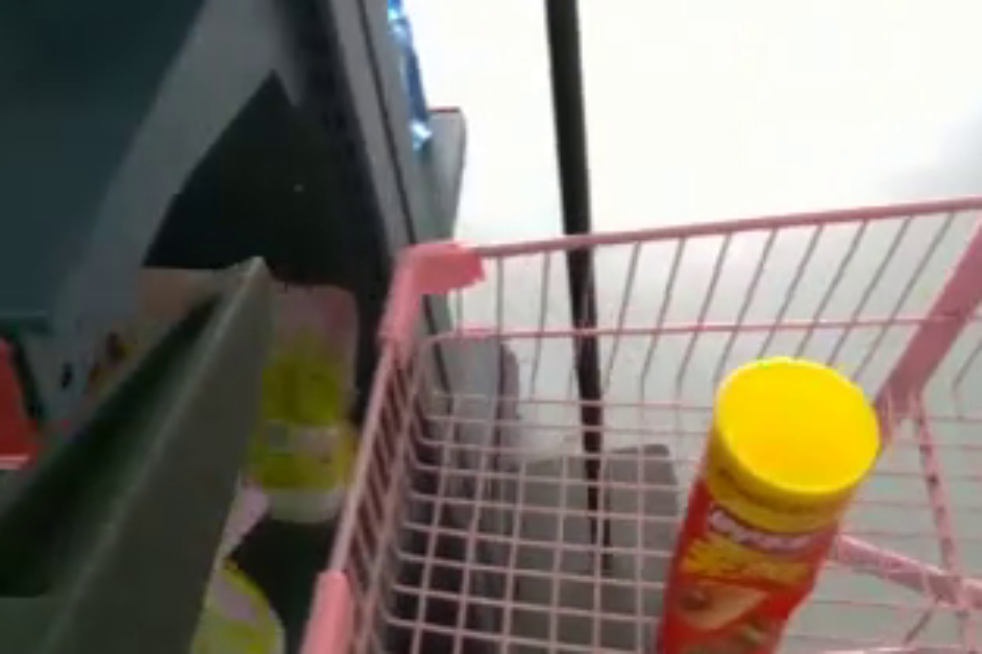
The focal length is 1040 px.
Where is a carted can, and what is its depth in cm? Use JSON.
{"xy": [761, 521], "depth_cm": 41.0}
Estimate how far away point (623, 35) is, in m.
1.999
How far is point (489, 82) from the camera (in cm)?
191.2
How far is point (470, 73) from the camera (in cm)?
193.4
